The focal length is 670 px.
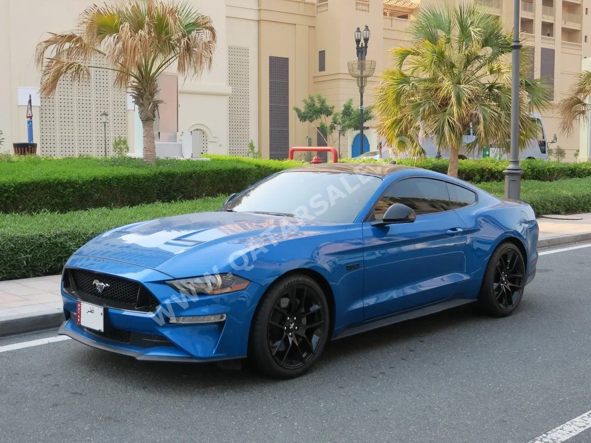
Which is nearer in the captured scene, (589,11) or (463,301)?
(463,301)

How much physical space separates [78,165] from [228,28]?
137 feet

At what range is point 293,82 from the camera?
2235 inches

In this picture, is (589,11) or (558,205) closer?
(558,205)

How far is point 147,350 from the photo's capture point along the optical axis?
13.7 feet

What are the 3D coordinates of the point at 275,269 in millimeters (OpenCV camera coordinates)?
(-133, 312, 4344)

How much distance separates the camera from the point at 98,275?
4.44m

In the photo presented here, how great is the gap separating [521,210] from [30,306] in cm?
484

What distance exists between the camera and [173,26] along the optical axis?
47.9 ft

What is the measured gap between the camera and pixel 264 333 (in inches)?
169

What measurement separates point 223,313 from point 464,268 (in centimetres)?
259

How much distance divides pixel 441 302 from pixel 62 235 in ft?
14.9

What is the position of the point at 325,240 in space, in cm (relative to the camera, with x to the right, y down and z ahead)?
(21, 13, 473)

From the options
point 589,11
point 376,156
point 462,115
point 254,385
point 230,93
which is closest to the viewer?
point 254,385

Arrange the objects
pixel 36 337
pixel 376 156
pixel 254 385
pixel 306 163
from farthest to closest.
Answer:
pixel 376 156 → pixel 306 163 → pixel 36 337 → pixel 254 385

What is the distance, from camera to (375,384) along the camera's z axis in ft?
14.8

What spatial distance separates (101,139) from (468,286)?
35.5 metres

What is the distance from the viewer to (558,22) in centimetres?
6638

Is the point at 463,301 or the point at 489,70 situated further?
the point at 489,70

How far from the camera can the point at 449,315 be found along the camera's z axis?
6.51 meters

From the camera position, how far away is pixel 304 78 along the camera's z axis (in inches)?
2274

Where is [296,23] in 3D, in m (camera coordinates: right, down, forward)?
(0.06, -16.75, 56.53)

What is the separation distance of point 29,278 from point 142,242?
3580 mm
